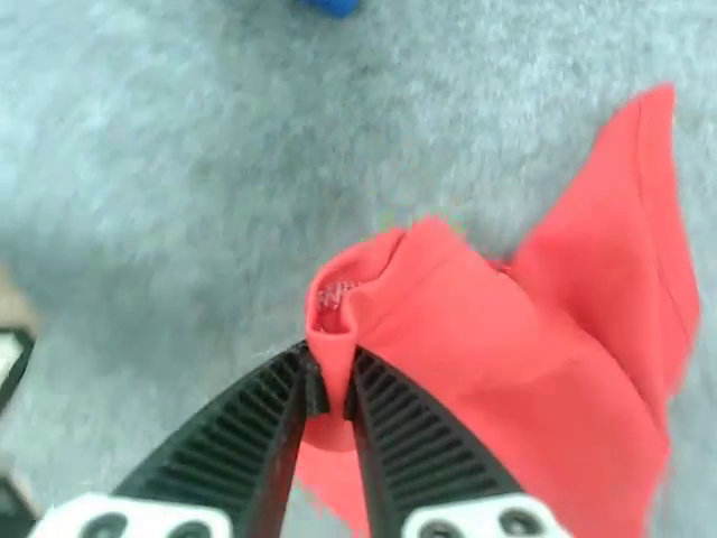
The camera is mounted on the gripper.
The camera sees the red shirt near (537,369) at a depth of 22 cm.
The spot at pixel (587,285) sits 23 cm from the camera.
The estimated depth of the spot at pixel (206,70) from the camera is 22 cm.
